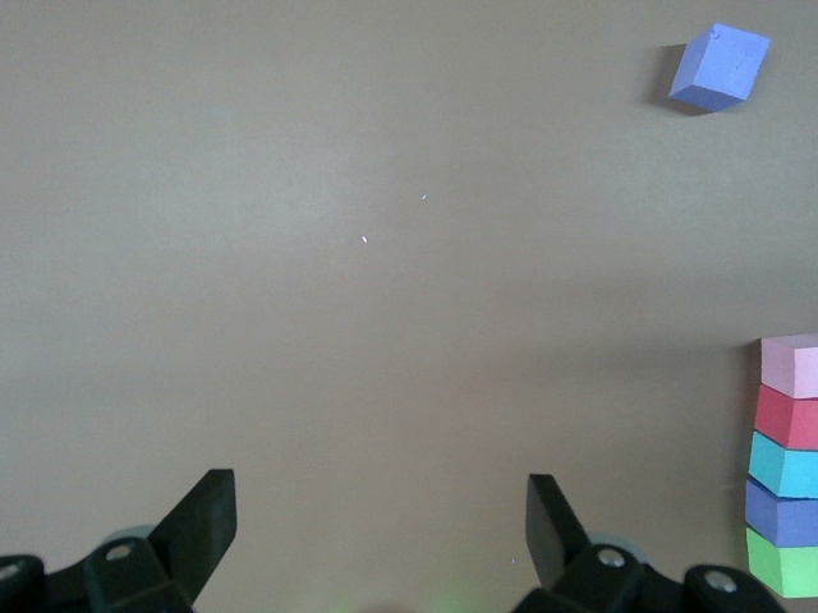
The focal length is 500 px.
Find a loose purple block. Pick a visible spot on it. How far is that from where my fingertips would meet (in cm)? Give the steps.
Where the fingertips would meet: at (381, 499), depth ≈ 16.4 cm
Loose purple block: at (721, 65), depth ≈ 50.8 cm
Ahead = object depth − fingertip depth = 50.8 − 16.4 = 34.4 cm
Right of the fingertips ≈ 33.0 cm
Down from the fingertips ≈ -31.7 cm
Total distance = √(ahead² + right² + down²) = √(34.4² + 33.0² + (-31.7)²) = 57.2 cm
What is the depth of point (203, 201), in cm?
61.5
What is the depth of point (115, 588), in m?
0.093
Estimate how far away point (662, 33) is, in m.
0.558
